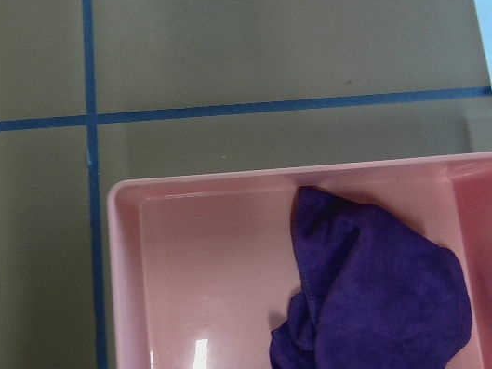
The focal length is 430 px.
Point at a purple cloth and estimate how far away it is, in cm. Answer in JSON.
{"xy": [381, 303], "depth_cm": 36.5}
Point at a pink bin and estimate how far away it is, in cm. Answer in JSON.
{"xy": [206, 278], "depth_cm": 40.4}
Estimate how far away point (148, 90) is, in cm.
43.5
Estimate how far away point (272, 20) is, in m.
0.447
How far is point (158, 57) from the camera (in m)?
0.440
